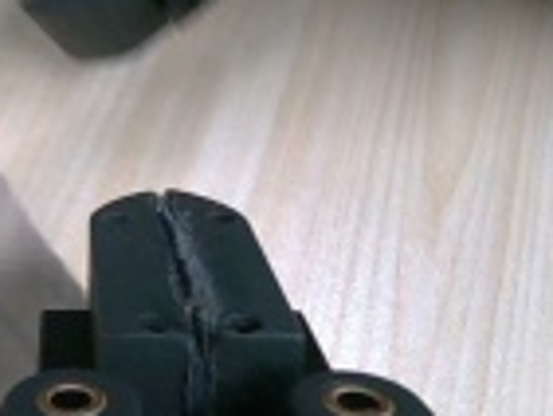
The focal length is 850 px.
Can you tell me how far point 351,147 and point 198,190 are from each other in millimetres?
42

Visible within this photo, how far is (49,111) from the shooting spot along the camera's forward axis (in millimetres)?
160

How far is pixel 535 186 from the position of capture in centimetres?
21.5

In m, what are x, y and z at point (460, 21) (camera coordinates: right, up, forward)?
(0.046, 0.048, 0.237)

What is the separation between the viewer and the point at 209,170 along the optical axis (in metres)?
0.171

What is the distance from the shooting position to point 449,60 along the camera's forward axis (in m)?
0.226

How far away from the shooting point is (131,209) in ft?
0.350

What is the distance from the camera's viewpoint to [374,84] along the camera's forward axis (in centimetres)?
20.9

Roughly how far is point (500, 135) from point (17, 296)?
12.9 cm

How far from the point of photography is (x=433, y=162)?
0.203 m

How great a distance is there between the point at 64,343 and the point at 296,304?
8.1 centimetres

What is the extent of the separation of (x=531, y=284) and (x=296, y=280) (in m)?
0.058

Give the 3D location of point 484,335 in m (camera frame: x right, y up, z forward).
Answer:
(0.040, -0.026, 0.184)

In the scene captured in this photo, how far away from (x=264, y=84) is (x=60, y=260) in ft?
0.222

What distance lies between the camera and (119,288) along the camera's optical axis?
0.086m

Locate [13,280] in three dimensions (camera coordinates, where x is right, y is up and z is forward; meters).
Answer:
(-0.044, -0.012, 0.138)

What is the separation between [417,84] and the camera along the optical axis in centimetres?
21.6
